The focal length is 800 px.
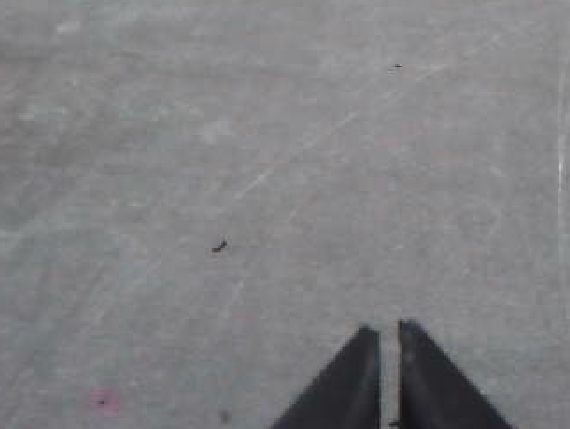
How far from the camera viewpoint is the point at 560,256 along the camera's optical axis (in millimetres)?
314

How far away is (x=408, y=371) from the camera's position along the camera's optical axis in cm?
10.8

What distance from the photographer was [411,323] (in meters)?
0.28

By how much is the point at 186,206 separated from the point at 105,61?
5.34 inches

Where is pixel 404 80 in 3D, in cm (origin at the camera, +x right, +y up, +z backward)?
(6.4, 7.3, -42.7)

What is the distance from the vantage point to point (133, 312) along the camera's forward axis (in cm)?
28.7

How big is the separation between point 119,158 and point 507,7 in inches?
11.38

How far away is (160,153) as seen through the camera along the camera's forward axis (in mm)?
364

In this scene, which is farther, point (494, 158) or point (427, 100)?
point (427, 100)

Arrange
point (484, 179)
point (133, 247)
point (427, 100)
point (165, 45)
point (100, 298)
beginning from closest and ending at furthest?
point (100, 298) → point (133, 247) → point (484, 179) → point (427, 100) → point (165, 45)

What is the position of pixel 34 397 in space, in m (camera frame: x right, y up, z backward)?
(-0.074, -0.055, -0.259)

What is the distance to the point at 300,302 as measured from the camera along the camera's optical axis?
29.2cm

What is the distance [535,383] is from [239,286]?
0.360ft

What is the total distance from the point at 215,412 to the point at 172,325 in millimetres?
40

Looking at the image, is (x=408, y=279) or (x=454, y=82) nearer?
(x=408, y=279)

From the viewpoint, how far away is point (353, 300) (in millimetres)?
293

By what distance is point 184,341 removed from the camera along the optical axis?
0.910 feet

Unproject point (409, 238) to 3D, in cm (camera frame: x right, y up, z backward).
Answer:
(5.0, -1.0, -32.1)

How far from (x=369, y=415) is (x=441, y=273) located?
214mm

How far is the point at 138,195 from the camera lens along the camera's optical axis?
340 mm

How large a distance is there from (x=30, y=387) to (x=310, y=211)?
0.410 feet

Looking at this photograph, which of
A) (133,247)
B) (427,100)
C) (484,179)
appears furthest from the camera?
(427,100)

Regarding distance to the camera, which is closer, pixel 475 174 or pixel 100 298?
pixel 100 298
